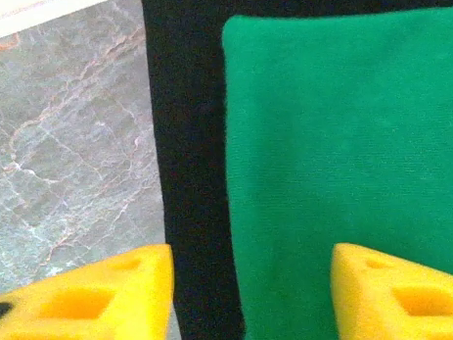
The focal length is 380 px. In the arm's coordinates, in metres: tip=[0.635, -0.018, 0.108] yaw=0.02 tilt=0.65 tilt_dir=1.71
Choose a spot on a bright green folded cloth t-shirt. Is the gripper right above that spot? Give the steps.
Bright green folded cloth t-shirt: at (393, 161)
Going straight down, the gripper lands at: (258, 250)
Offset right in the picture ≈ 0.040 m
Offset up in the picture ≈ 0.025 m
Picture right, in the arm's axes = (cos(yaw), sin(yaw)) = (cos(0.02), sin(0.02)) = (1.000, 0.020)
Picture up, in the arm's axes = (-sin(yaw), cos(yaw)) = (-0.020, 1.000)
Move = offset right × picture right + offset up × picture up = 0.040 × (1.000, 0.020) + 0.025 × (-0.020, 1.000) = (0.040, 0.026) m
New position = tip + move = (0.635, -0.018) + (0.040, 0.026) = (0.675, 0.008) m
Length of the move = √(0.040² + 0.026²) = 0.048 m
Lined up (within 0.02 m)? 0.048 ≥ 0.02, so no
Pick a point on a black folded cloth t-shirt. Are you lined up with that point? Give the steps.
Black folded cloth t-shirt: at (189, 139)
Going straight down, the gripper lands at: (258, 250)
Offset right in the picture ≈ -0.022 m
Offset up in the picture ≈ 0.033 m
Picture right, in the arm's axes = (cos(yaw), sin(yaw)) = (cos(0.02), sin(0.02)) = (1.000, 0.020)
Picture up, in the arm's axes = (-sin(yaw), cos(yaw)) = (-0.020, 1.000)
Move = offset right × picture right + offset up × picture up = -0.022 × (1.000, 0.020) + 0.033 × (-0.020, 1.000) = (-0.023, 0.033) m
New position = tip + move = (0.635, -0.018) + (-0.023, 0.033) = (0.612, 0.015) m
Length of the move = √((-0.023)² + 0.033²) = 0.040 m
Lined up (within 0.02 m)? 0.040 ≥ 0.02, so no
